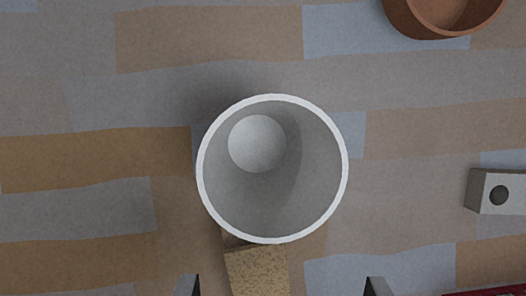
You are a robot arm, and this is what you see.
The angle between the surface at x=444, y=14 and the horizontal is 0°.
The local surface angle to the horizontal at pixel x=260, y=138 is 0°.
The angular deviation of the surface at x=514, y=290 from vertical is 0°.
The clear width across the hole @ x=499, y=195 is 1.7 cm.
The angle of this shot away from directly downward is 10°.
